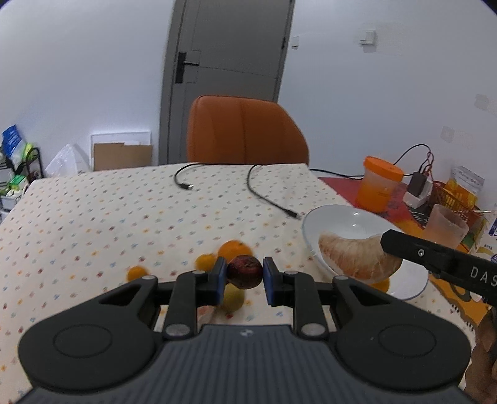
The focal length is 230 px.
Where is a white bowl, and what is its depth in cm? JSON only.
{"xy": [349, 222], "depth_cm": 36.2}
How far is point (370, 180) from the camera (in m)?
0.460
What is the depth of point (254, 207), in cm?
39.9
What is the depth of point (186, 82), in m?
1.400
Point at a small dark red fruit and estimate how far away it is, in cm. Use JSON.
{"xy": [244, 272], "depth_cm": 13.1}
